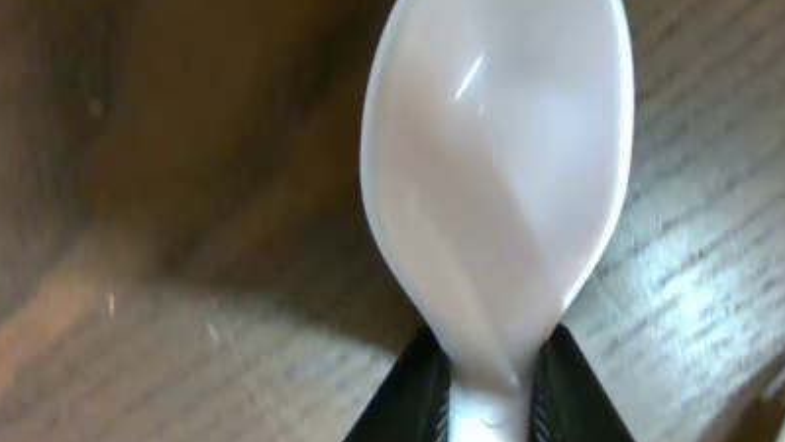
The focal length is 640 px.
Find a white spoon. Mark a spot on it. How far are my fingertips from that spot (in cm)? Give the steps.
Where the fingertips would meet: pixel (485, 374), depth ≈ 9.5 cm
White spoon: pixel (499, 93), depth ≈ 7.4 cm
Forward = object depth - fingertip depth = 7.4 - 9.5 = -2.1 cm
Right of the fingertips ≈ 0.2 cm
Down from the fingertips ≈ -4.0 cm
Total distance = √(forward² + right² + down²) = √((-2.1)² + 0.2² + (-4.0)²) = 4.5 cm
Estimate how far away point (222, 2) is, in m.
0.077
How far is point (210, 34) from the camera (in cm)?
7.8
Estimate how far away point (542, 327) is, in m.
0.086
